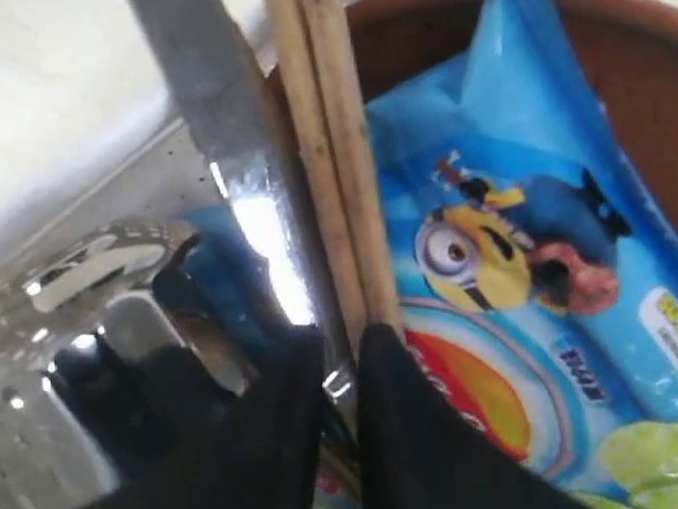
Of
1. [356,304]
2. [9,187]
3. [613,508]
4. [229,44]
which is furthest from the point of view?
[9,187]

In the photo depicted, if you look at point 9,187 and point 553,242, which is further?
point 9,187

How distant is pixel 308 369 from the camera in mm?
97

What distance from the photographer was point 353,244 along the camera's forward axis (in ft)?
0.35

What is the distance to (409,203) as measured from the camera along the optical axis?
116 mm

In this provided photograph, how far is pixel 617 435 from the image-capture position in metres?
0.12

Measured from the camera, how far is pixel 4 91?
0.547 feet

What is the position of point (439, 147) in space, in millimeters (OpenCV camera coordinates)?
(17, -18, 105)

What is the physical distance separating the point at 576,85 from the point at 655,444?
0.07 metres

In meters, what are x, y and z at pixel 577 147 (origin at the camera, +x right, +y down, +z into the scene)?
(0.036, -0.016, 0.098)

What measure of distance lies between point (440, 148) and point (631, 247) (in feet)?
0.11

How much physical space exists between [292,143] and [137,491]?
0.06 m

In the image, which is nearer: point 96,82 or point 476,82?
point 476,82

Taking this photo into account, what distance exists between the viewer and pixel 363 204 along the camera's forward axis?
103mm

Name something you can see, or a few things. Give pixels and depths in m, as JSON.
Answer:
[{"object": "steel knife", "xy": [203, 66], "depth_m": 0.089}, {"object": "blue snack bag", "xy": [521, 248], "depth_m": 0.107}, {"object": "brown plate", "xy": [677, 92], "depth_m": 0.104}, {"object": "shiny steel cup", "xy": [79, 287], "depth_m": 0.120}]

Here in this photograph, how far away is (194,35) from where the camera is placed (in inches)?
3.44

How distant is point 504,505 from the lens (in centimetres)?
6.4

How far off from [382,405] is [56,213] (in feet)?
0.40
